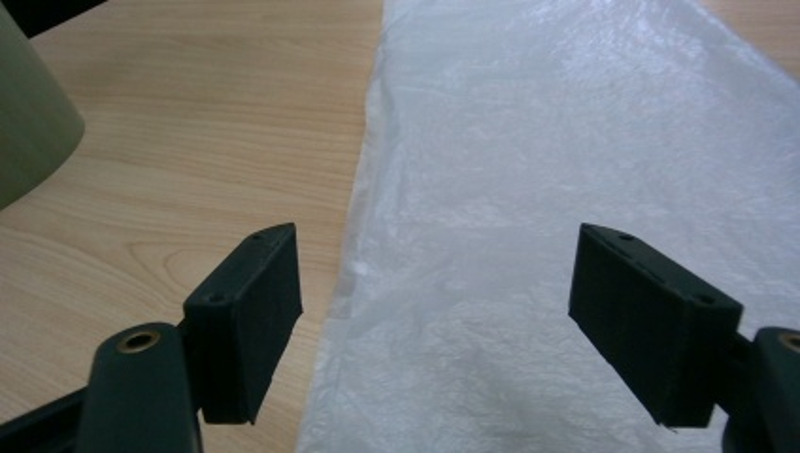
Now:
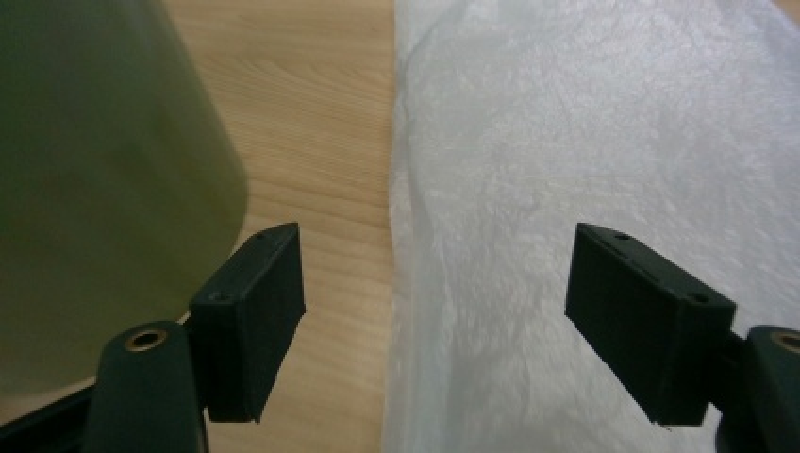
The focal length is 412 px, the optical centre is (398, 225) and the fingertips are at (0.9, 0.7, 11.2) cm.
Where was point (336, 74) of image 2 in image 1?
[336, 44]
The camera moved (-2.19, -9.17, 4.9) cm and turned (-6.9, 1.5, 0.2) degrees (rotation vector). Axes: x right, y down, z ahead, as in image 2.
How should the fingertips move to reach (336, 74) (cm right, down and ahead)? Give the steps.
Same point in image 1: (336, 44)
Lens distortion: small
Without the rotation = (336, 44) rotated by (6.9, -1.5, -0.2) degrees = (320, -20)
Shift in y = -20 − 74 = -94 px
Pixels from centre = -20 − 225 = -245 px
Depth = (focal length × move down − pixels from centre × move ahead) ÷ shift = (412 × (-9.17) − (-245) × 4.9) ÷ (-94) = (-3778.04 − (-1200.5)) ÷ (-94) = -2577.54 ÷ (-94) = 27.4 cm
Right of the camera = (x − centre x) × depth ÷ focal length = (336 − 398) × 27.4 ÷ 412 = -4.1 cm
Down from the camera = (y − centre y) × depth ÷ focal length = (74 − 225) × 27.4 ÷ 412 = -10.0 cm
Offset = (right, down, depth) − fingertips = (-4.1, -10.0, 27.4) − (0.9, 0.7, 11.2) = (-5.0, -10.7, 16.2) cm
Is that point where the fingertips would close? no
